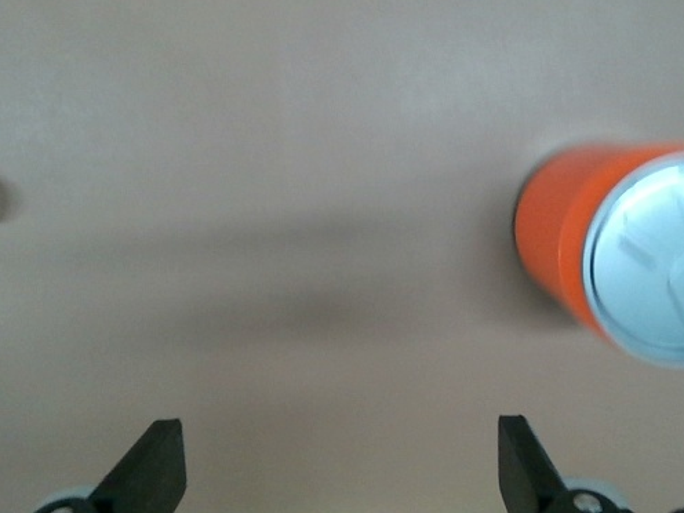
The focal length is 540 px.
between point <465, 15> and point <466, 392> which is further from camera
The more distant is point <466, 392>.
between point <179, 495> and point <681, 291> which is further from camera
The more distant is point <681, 291>.
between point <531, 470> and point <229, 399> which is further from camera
The more distant is point <229, 399>.
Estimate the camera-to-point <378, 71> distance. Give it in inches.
It's 22.9 inches away.
